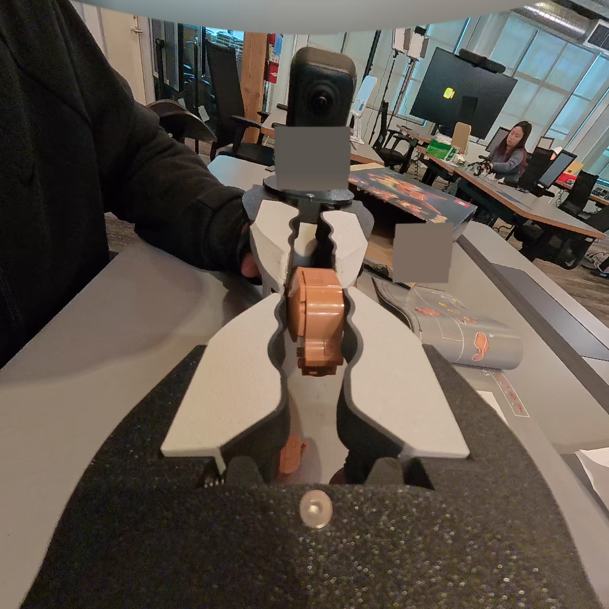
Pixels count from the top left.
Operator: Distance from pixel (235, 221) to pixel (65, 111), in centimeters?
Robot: Straight line: 15.3 cm.
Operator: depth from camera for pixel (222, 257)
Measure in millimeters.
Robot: It's about 322 mm away.
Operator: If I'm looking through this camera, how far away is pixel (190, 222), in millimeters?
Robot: Maybe 324 mm.
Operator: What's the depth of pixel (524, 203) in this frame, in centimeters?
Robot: Looks like 218.4 cm.
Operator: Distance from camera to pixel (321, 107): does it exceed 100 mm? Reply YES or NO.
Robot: YES
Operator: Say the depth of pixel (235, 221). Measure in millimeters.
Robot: It's about 315 mm away.
